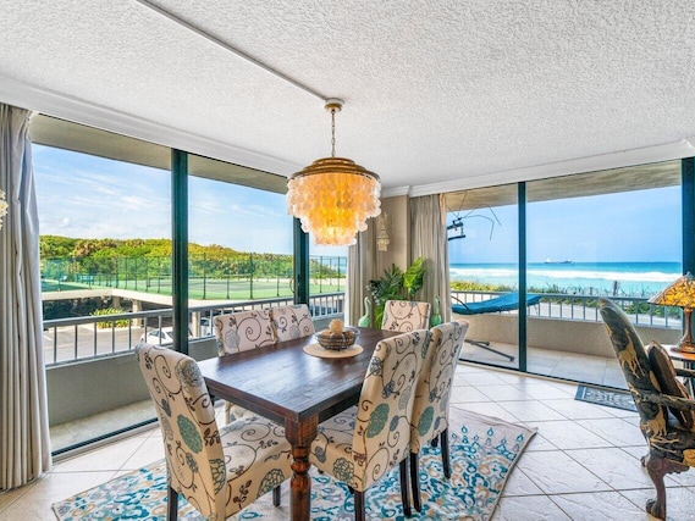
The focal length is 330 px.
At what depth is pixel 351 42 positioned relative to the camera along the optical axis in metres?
1.60

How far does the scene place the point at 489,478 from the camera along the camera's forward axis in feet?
6.83

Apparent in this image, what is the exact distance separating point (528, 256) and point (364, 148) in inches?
94.8

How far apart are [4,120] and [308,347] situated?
2354mm

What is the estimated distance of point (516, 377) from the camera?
3.96 meters

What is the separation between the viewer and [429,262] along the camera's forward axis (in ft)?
15.6

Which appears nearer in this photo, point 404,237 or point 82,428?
point 82,428

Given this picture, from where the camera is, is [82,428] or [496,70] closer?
[496,70]

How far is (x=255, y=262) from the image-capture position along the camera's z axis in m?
3.66

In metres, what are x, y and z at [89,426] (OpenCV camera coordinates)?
(-2.06, 1.33, 2.56)

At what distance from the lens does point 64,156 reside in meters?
2.37

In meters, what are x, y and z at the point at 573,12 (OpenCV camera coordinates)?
(0.95, -1.05, 1.45)

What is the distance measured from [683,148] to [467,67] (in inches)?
106

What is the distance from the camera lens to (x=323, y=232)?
7.18 feet

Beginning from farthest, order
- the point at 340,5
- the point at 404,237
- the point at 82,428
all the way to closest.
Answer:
the point at 404,237, the point at 82,428, the point at 340,5

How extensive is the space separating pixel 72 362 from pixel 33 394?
77cm

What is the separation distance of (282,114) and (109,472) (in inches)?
106

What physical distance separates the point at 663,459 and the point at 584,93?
2112 mm

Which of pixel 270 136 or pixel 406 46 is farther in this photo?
pixel 270 136

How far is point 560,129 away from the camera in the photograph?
9.16 feet

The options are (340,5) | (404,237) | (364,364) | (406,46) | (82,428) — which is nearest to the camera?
(340,5)

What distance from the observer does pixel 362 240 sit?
486 centimetres

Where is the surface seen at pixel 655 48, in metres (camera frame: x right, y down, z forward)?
(1.51, -1.05, 1.71)
